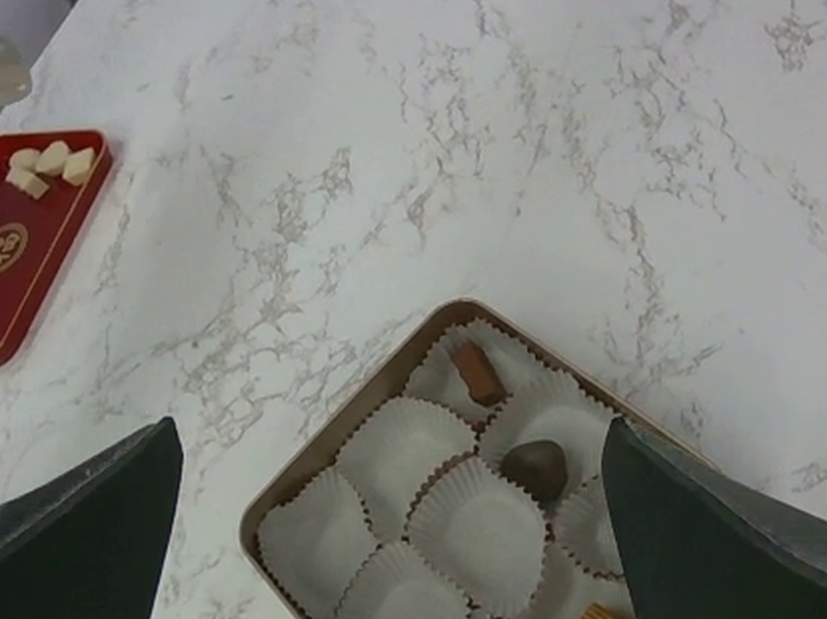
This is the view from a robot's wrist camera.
the square tan box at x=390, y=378 forward separation from fingertips along the tool axis: 7 inches.
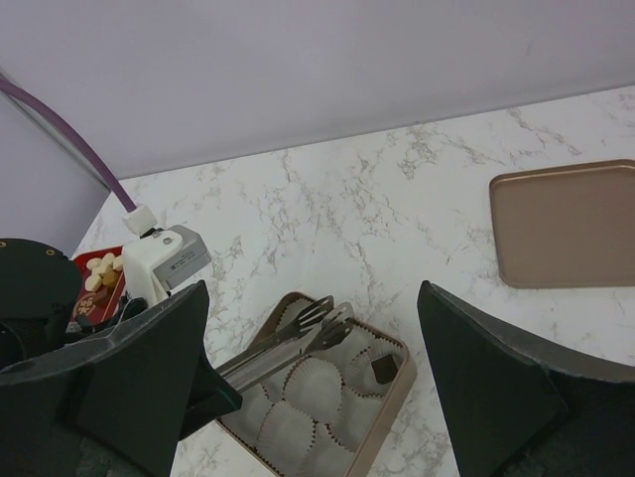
the square tan box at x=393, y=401 forward separation from fingertips along the tool axis: 2 inches.
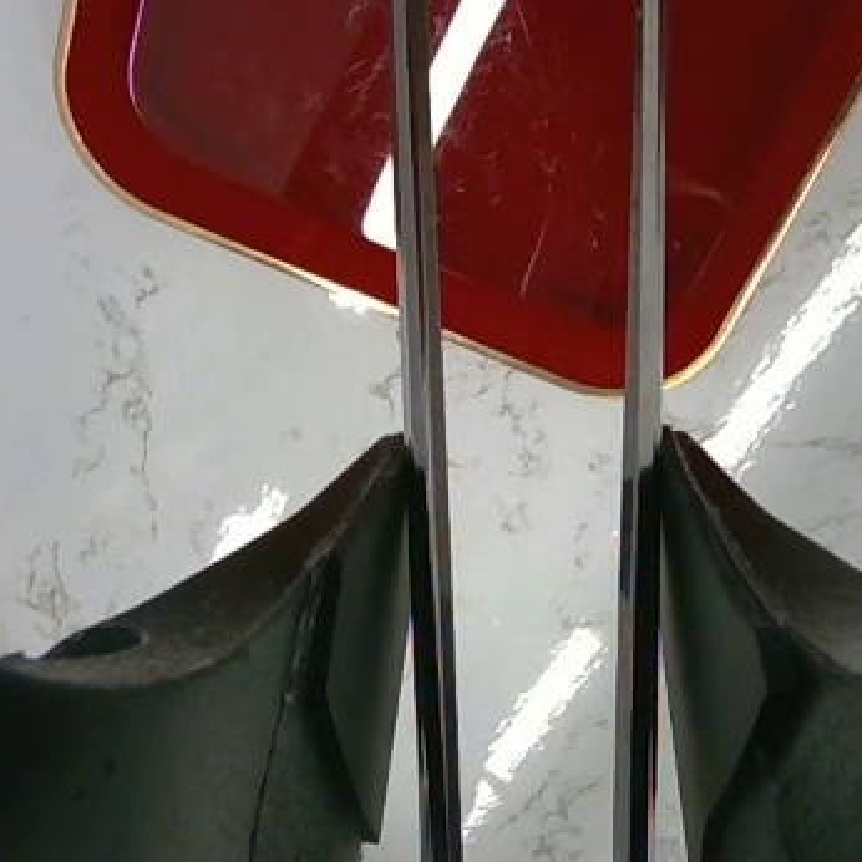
the red tray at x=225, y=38 forward separation from fingertips along the tool axis: 5 inches.
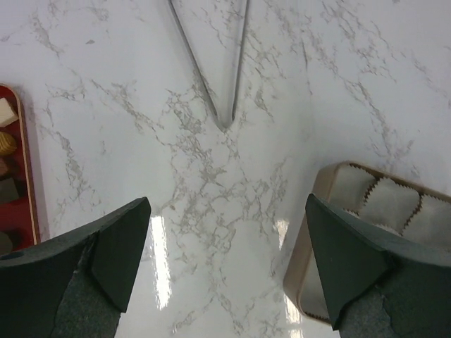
the red tray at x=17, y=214 forward separation from fingertips along the tool axis: 4 inches.
